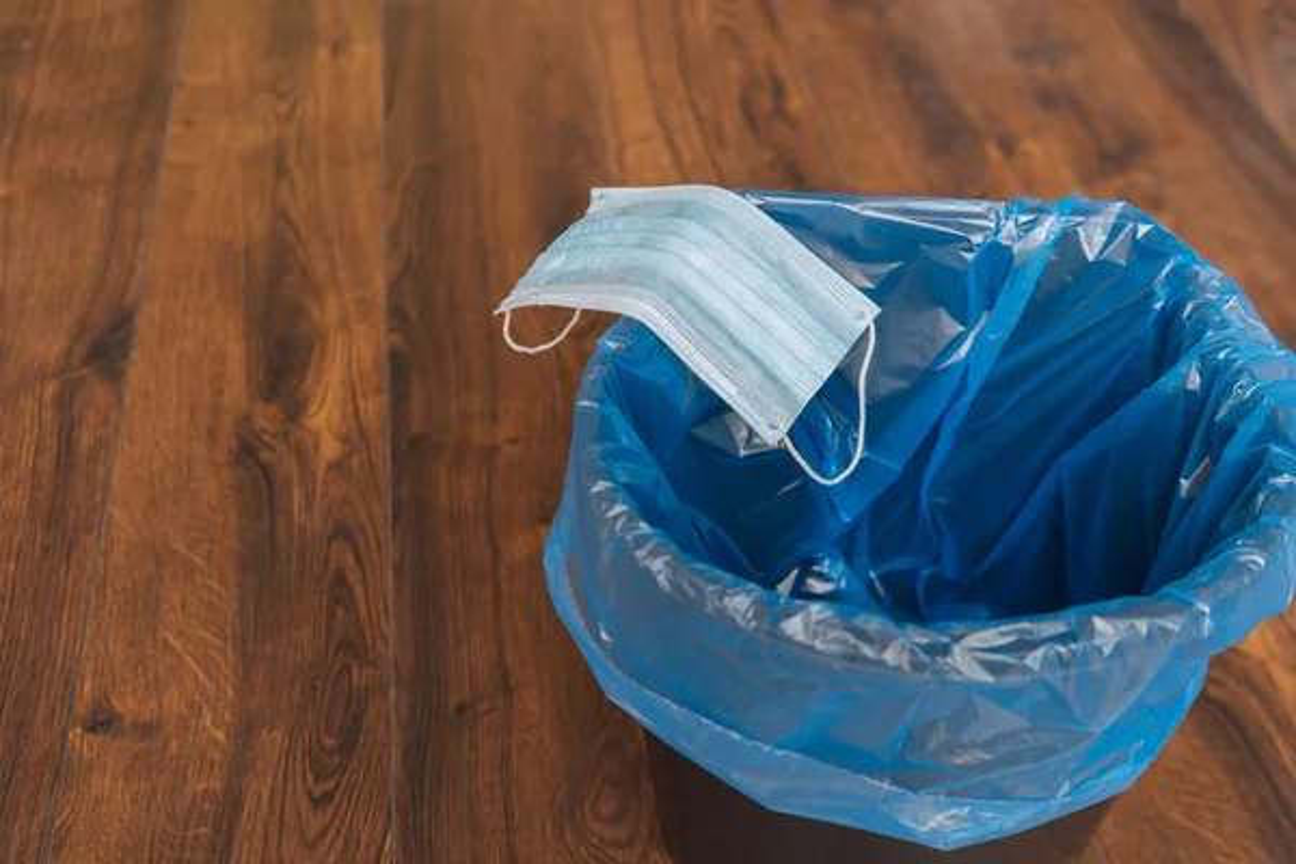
Give me the depth of the mask ear loop @ column 860, row 433. Reply in plain English.
=> It's about 93.4 centimeters away.
Between the surgical face mask @ column 709, row 299 and the mask ear loop @ column 860, row 433, what's the distance? Reply in plain English.
=> Somewhere around 9.0 centimeters.
